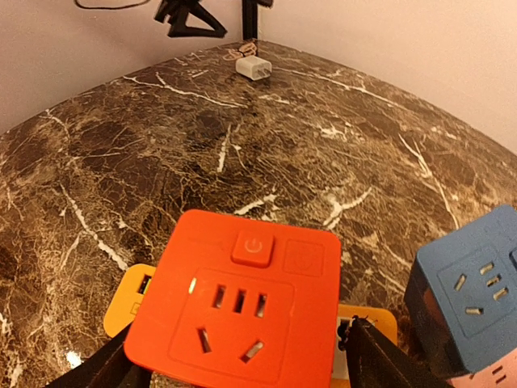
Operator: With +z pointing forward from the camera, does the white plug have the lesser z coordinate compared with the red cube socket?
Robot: no
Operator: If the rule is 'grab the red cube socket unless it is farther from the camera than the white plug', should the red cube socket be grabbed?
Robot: yes
